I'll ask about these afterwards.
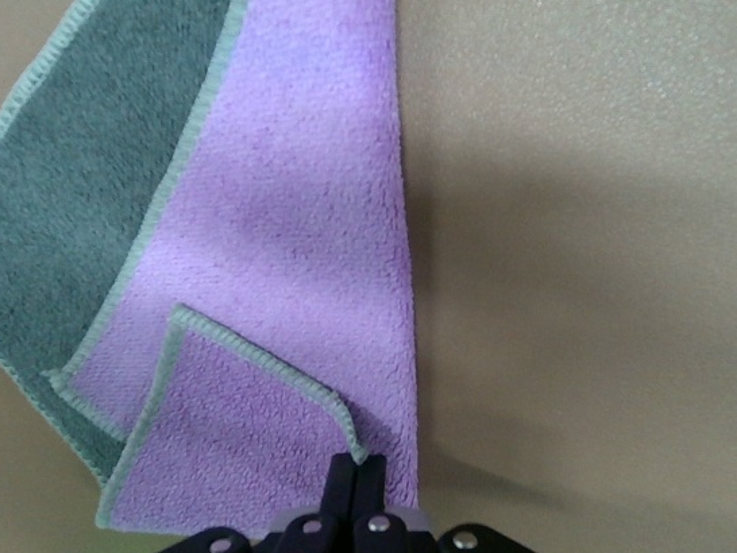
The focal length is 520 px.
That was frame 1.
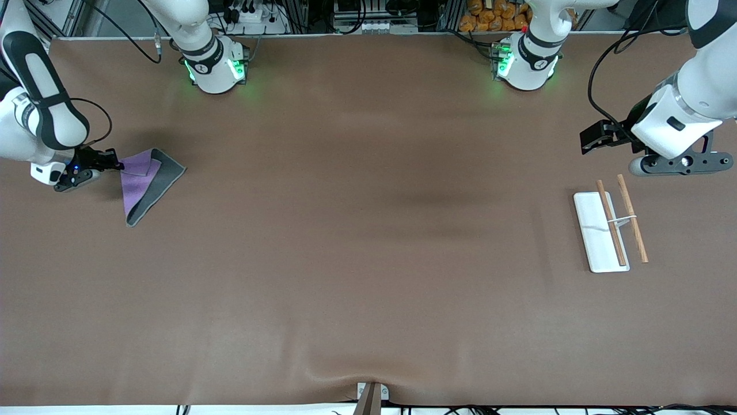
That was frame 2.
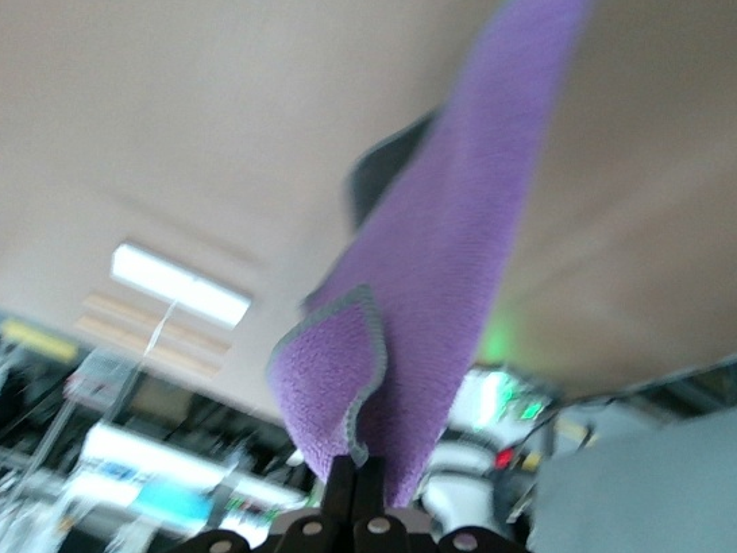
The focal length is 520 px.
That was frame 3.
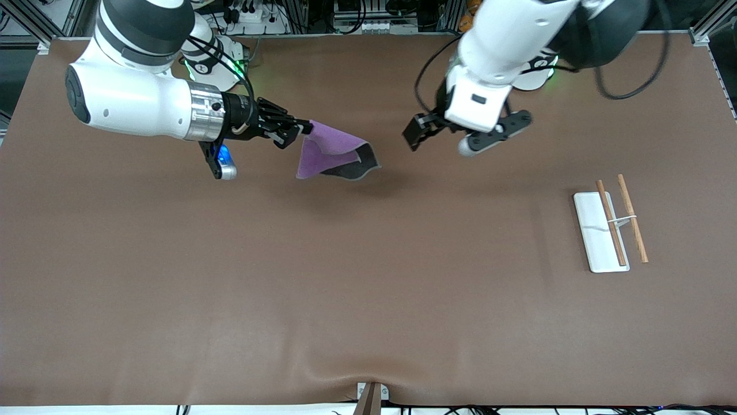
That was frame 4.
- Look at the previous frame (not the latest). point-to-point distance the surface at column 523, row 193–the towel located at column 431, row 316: 0.05 meters
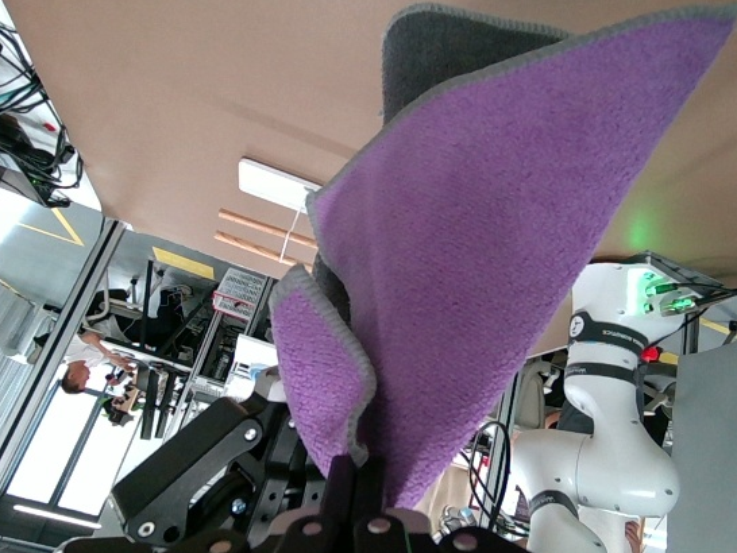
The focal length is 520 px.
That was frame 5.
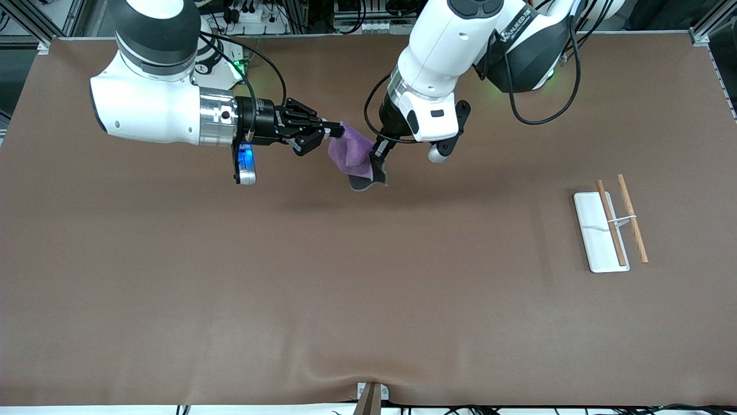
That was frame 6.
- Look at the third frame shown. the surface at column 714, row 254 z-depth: 0.61 meters
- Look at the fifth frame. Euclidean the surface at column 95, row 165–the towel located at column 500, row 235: 1.16 meters
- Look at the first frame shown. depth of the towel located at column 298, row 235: 0.16 meters
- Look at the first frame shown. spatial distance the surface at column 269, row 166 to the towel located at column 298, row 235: 0.02 meters
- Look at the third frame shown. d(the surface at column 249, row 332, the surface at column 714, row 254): 0.83 meters
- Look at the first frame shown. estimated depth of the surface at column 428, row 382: 0.17 meters
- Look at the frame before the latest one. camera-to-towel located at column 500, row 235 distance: 0.17 meters
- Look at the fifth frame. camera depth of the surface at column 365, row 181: 0.19 meters
